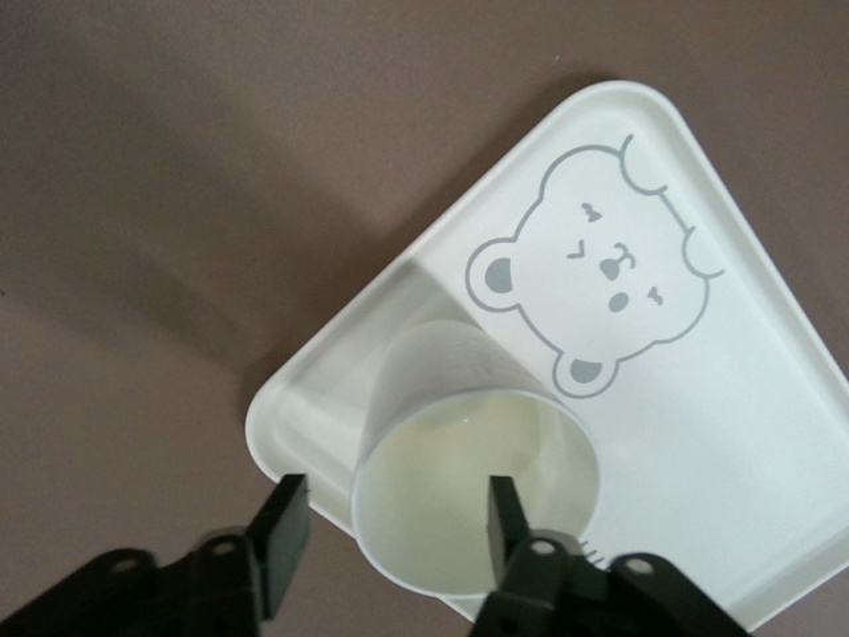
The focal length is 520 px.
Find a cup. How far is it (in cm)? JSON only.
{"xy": [458, 417], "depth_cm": 22.9}
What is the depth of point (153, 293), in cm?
20.2
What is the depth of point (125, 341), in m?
0.207
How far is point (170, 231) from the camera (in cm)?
19.5
